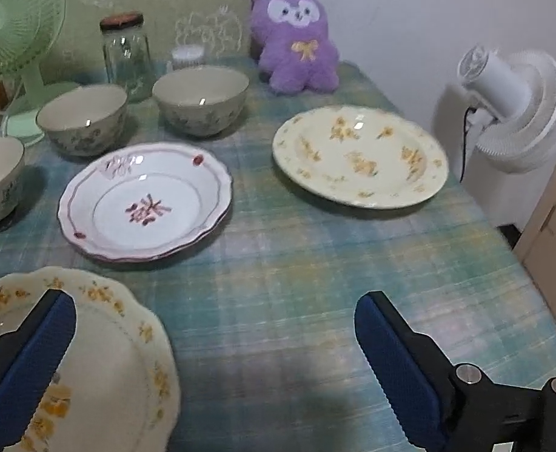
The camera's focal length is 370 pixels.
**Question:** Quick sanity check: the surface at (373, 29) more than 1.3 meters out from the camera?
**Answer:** no

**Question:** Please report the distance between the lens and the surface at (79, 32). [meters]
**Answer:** Its depth is about 0.552 meters.

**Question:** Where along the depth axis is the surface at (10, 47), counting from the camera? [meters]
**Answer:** About 0.349 meters.

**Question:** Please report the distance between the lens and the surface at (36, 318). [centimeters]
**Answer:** 8.6 centimeters from the camera.

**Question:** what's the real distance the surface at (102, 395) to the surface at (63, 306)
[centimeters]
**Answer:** I get 16.7 centimeters.

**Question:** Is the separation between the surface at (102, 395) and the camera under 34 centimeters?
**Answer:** yes

